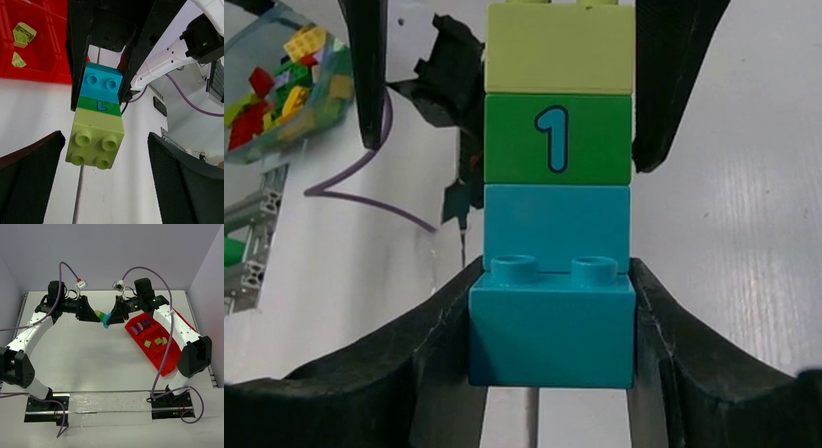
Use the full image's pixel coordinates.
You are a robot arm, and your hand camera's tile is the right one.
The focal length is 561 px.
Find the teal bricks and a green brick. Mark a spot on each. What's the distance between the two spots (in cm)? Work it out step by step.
Teal bricks: at (552, 288), depth ~ 11.0 cm
Green brick: at (558, 138), depth ~ 11.8 cm
Gap across the image ~ 3.0 cm
Depth gap = 11.8 - 11.0 = 0.8 cm
Distance = sqrt(gap across the image**2 + depth gap**2) = sqrt(3.0**2 + 0.8**2) = 3.1 cm
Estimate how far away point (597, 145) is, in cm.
11.9
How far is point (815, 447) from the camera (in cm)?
3.3
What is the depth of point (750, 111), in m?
0.457
